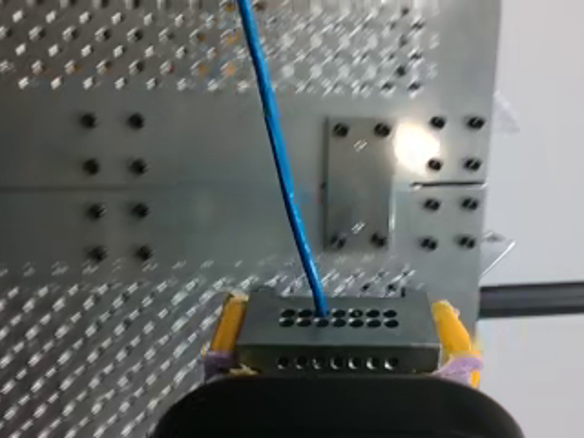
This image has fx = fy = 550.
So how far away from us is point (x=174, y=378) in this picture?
roughly 41.9 cm
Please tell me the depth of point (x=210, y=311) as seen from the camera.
roughly 41.2 cm
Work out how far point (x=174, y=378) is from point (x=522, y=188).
roughly 31.5 cm
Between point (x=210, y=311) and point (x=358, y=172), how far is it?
roughly 15.0 cm
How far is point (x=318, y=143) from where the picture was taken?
roughly 39.5 cm
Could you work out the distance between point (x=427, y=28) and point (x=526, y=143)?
roughly 12.8 cm
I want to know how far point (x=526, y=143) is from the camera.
roughly 43.4 cm
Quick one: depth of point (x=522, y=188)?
roughly 44.3 cm
